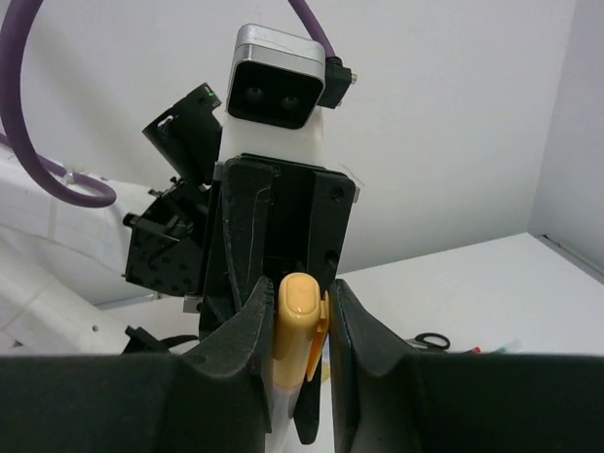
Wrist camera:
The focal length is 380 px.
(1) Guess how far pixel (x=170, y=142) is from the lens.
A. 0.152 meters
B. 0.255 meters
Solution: B
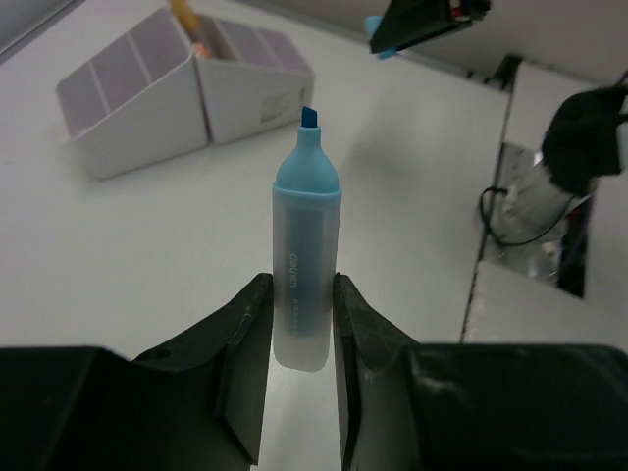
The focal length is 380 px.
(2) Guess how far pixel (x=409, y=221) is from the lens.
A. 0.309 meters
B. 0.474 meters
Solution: B
